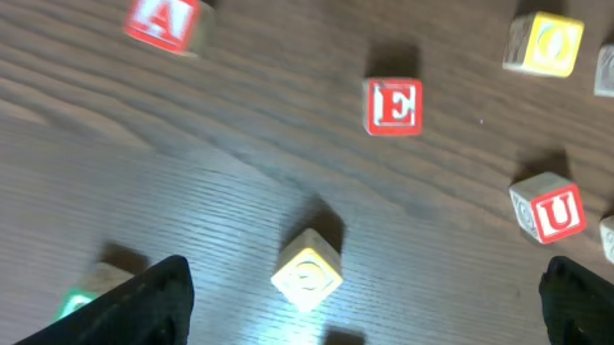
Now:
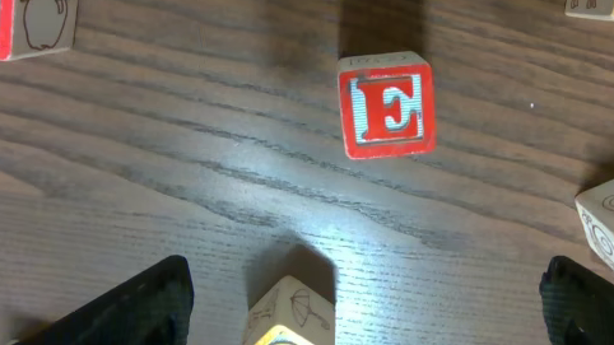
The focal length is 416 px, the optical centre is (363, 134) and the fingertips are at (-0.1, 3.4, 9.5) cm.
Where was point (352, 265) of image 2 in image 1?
[355, 224]
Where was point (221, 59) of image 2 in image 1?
[290, 72]
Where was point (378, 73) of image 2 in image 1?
[392, 82]
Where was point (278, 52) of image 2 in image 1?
[326, 72]
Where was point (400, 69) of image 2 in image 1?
[404, 82]
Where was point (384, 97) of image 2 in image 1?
[393, 98]
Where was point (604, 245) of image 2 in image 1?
[525, 215]
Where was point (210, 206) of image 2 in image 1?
[265, 171]
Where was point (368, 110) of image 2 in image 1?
[383, 104]
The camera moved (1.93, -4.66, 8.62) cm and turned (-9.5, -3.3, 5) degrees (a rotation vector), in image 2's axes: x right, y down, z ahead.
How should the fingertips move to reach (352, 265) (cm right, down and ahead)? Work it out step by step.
Match in image 1: (355, 224)
Lens distortion: small
With the camera's turn undone = (355, 224) rotated by (9.5, 3.3, -5) degrees = (384, 153)
Parallax in y = 153 - 265 = -112 px
Pixels from centre = 153 - 134 = 19 px
Depth = (focal length · move down - pixels from centre · move ahead) / parallax = (416 · (-4.66) - 19 · 8.62) / (-112) = (-1938.56 - 163.78) / (-112) = -2102.34 / (-112) = 18.8 cm
Right of the camera = (x - centre x) · depth / focal length = (352 - 363) · 18.8 / 416 = -0.5 cm
Down from the camera = (y - centre y) · depth / focal length = (265 - 134) · 18.8 / 416 = 5.9 cm
From the fingertips = (right, down, depth) - fingertips = (-0.5, 5.9, 18.8) - (-0.1, 3.4, 9.5) = (-0.4, 2.5, 9.3) cm
Would the fingertips close on that exact spot? no
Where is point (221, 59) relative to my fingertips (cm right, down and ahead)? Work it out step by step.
Match in image 1: (290, 72)
Lens distortion: small
With the camera's turn undone = (290, 72) rotated by (9.5, 3.3, -5) degrees = (304, 6)
Parallax in x = 304 - 221 = 83 px
Pixels from centre = 304 - 363 = -59 px
Depth = (focal length · move right - pixels from centre · move ahead) / parallax = (416 · 1.93 - (-59) · 8.62) / 83 = (802.88 - (-508.58)) / 83 = 1311.46 / 83 = 15.8 cm
Right of the camera = (x - centre x) · depth / focal length = (221 - 363) · 15.8 / 416 = -5.4 cm
Down from the camera = (y - centre y) · depth / focal length = (59 - 134) · 15.8 / 416 = -2.8 cm
From the fingertips = (right, down, depth) - fingertips = (-5.4, -2.8, 15.8) - (-0.1, 3.4, 9.5) = (-5.3, -6.2, 6.3) cm
Would the fingertips close on that exact spot? no
